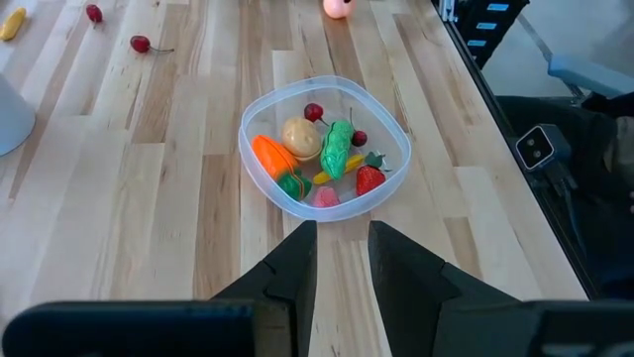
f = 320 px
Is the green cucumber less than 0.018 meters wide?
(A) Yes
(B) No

B

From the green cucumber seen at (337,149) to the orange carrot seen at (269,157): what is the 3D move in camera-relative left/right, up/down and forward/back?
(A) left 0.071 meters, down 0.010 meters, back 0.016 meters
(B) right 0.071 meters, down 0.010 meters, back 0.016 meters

A

